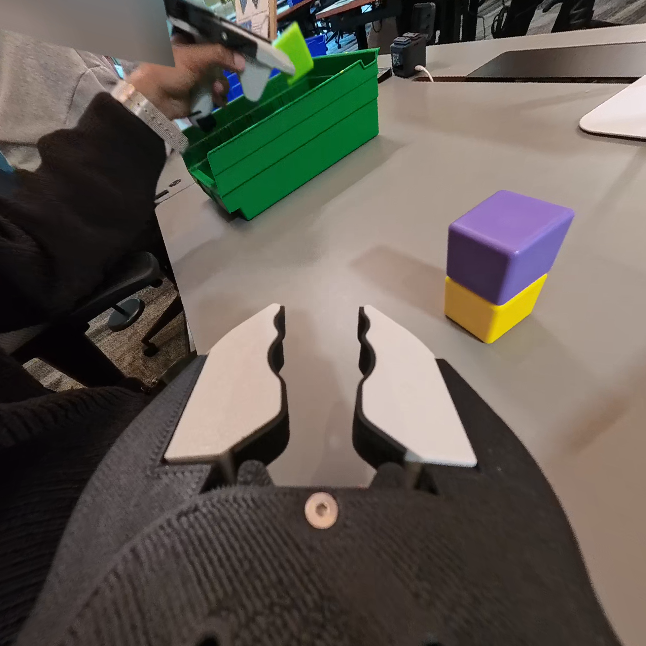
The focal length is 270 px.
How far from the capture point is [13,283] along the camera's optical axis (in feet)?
0.90

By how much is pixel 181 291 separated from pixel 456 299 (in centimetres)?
32.7

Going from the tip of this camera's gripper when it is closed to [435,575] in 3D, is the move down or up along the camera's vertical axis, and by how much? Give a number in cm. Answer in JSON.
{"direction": "down", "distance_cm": 4.7}

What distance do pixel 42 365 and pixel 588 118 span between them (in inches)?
99.59

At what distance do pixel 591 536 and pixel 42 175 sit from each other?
0.52m

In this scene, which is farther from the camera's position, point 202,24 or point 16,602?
point 202,24

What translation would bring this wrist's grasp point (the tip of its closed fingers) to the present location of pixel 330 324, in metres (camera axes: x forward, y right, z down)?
(0.100, 0.007, 0.009)

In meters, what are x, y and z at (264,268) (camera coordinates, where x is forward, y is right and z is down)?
(0.330, -0.071, -0.067)

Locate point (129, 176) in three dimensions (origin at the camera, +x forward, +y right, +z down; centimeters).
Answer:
(32.4, -23.2, -17.5)

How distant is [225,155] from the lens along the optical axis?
0.34 metres

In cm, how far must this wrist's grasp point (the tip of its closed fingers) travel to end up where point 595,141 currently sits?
35.9

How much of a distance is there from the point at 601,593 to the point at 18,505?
0.29 m

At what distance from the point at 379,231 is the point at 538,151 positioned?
0.19 m

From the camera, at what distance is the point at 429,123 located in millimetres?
417

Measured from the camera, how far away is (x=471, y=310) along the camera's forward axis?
18.0 cm

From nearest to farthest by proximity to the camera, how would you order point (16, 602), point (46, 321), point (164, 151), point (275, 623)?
point (275, 623)
point (16, 602)
point (46, 321)
point (164, 151)

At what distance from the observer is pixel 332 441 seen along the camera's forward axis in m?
0.18

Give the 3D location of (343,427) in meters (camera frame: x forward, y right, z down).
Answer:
(0.189, 0.014, 0.073)

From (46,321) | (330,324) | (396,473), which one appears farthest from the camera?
(46,321)

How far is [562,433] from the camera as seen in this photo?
0.490ft

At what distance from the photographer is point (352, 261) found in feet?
0.94

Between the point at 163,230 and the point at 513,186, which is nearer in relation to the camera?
the point at 513,186

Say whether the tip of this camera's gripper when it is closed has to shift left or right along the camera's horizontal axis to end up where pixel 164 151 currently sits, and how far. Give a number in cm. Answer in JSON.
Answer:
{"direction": "left", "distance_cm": 20.4}

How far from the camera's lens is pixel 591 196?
23.9 cm

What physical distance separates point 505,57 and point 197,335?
686 mm

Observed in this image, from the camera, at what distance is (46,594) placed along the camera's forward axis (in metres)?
0.04
